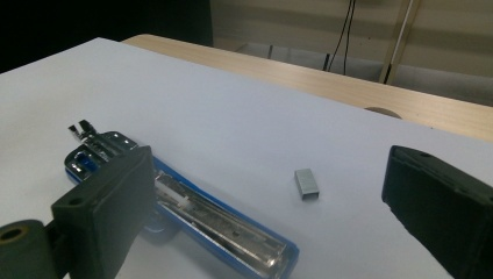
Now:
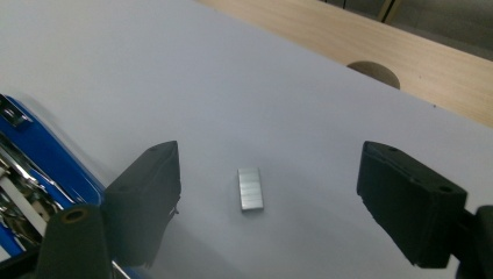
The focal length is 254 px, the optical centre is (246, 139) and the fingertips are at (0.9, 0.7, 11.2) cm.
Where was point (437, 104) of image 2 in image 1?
[433, 126]
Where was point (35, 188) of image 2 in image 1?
[165, 176]
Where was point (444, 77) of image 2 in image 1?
[436, 113]
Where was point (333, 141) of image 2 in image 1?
[361, 151]
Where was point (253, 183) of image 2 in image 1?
[308, 177]
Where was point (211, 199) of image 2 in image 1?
[277, 192]
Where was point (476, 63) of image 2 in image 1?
[458, 104]
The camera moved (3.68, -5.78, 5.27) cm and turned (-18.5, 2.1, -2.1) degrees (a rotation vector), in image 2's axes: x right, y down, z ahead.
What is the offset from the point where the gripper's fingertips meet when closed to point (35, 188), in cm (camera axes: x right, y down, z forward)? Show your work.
In image 1: (165, 176)
Lens distortion: small
Corrected for the turn = (165, 176) rotated by (18.5, -2.1, 2.1) degrees = (154, 90)
Shift in x = 154 - 35 = 119 px
Pixels from centre = 154 - 246 = -92 px
Depth = (focal length * move right - pixels from centre * move ahead) / shift = (254 * 3.68 - (-92) * 5.27) / 119 = (934.72 - (-484.84)) / 119 = 1419.56 / 119 = 11.9 cm
Right of the camera: about -10.0 cm
Down from the camera: about 2.4 cm
Offset = (right, down, depth) - fingertips = (-10.0, 2.4, 11.9) - (0.9, 0.7, 11.2) = (-10.9, 1.7, 0.7) cm
Between the fingers? no
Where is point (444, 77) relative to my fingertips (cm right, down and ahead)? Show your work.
In image 1: (436, 113)
Lens distortion: small
Corrected for the turn = (436, 113) rotated by (18.5, -2.1, 2.1) degrees = (440, 34)
Shift in y = 34 - 77 = -43 px
Pixels from centre = 34 - 139 = -105 px
Depth = (focal length * move down - pixels from centre * move ahead) / shift = (254 * (-5.78) - (-105) * 5.27) / (-43) = (-1468.12 - (-553.35)) / (-43) = -914.77 / (-43) = 21.3 cm
Right of the camera: about 16.9 cm
Down from the camera: about -5.3 cm
Offset = (right, down, depth) - fingertips = (16.9, -5.3, 21.3) - (0.9, 0.7, 11.2) = (16.0, -6.0, 10.1) cm
Between the fingers? no
